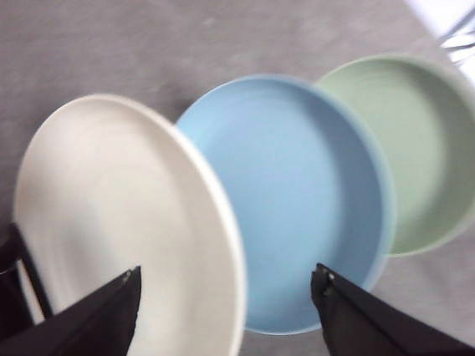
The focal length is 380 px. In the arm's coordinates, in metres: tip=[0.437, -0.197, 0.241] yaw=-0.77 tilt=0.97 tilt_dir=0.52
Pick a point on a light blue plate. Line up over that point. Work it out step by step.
Light blue plate: at (303, 175)
Spot straight below the gripper: (150, 348)
Error right in the image ≈ 0.098 m
Error up in the image ≈ 0.127 m
Image right, in the arm's axes = (cos(yaw), sin(yaw)) = (cos(-0.77), sin(-0.77)) = (0.718, -0.696)
Image up, in the arm's axes = (-sin(yaw), cos(yaw)) = (0.696, 0.718)
Move = error right * image right + error up * image up = 0.098 * (0.718, -0.696) + 0.127 * (0.696, 0.718) = (0.159, 0.023) m
Goal = tip + move = (0.437, -0.197) + (0.159, 0.023) = (0.596, -0.174) m
Distance to move = sqrt(0.159^2 + 0.023^2) = 0.161 m
Lined up already (within 0.02 m)? 0.161 >= 0.02, so no
